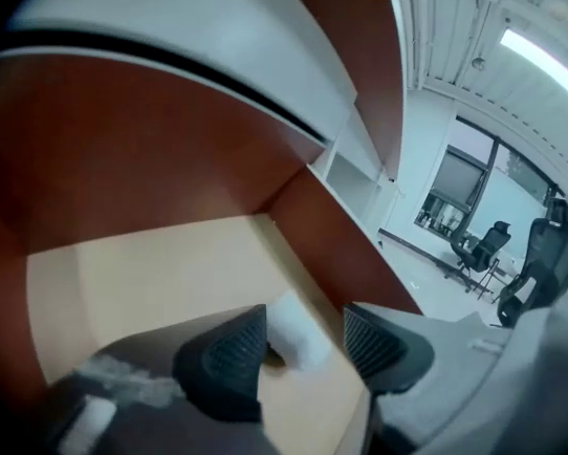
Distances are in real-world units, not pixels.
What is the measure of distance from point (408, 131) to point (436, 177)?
91.0 cm

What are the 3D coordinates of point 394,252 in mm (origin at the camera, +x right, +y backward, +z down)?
(1397, -1717, 328)

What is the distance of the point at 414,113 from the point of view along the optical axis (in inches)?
63.96

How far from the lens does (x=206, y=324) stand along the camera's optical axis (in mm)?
68

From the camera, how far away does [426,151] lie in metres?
1.677

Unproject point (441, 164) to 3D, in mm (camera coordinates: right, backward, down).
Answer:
(2561, -1735, -1037)

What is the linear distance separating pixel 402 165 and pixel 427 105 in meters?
1.125

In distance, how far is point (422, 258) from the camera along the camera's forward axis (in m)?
1.823

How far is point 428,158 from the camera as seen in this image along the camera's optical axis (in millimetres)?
1682

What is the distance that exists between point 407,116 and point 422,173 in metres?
0.952

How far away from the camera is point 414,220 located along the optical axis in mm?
2121

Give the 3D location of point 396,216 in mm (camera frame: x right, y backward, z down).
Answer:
(1769, -2119, -165)

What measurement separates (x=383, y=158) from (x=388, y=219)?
2.250 metres

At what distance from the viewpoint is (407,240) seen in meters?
2.080

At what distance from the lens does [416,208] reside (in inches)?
75.68

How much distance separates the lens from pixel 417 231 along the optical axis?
6.458 feet
